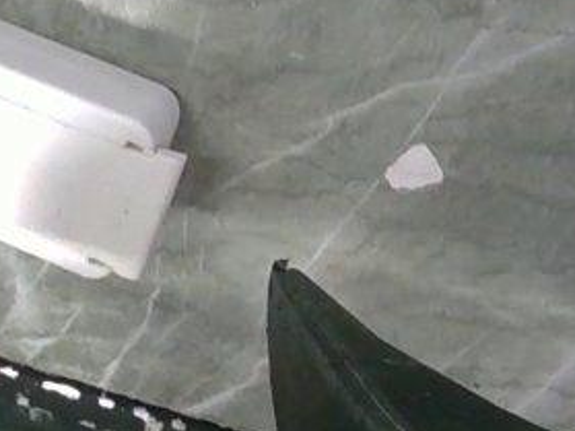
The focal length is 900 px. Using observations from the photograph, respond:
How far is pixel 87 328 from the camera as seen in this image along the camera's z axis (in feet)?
0.65

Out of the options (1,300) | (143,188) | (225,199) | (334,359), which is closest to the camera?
(334,359)

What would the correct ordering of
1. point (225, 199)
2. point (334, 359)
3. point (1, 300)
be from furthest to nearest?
point (1, 300)
point (225, 199)
point (334, 359)

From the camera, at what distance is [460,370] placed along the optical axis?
187 millimetres

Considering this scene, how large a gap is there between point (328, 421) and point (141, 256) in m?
0.07

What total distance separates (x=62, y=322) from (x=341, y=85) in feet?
0.28

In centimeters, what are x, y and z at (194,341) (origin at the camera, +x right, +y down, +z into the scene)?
(-2.1, 2.7, 19.5)

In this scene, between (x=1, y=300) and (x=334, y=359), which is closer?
(x=334, y=359)

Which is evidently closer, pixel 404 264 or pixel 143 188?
pixel 143 188

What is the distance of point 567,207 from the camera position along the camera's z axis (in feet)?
0.55

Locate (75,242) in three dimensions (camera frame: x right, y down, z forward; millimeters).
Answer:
(-39, 5, 161)

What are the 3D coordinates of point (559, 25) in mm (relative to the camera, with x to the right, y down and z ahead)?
(43, -31, 153)

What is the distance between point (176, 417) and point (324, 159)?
74 mm

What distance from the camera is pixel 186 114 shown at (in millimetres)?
170

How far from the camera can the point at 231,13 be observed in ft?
0.52

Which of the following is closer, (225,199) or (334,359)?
(334,359)

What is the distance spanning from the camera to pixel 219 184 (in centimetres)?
17.6

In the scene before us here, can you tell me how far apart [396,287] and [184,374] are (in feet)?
0.17

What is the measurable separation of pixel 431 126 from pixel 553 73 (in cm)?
2.2

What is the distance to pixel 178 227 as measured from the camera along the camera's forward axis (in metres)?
0.18

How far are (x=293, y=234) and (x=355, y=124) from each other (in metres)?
0.03

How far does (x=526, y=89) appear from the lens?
0.520 feet

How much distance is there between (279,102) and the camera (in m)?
0.17
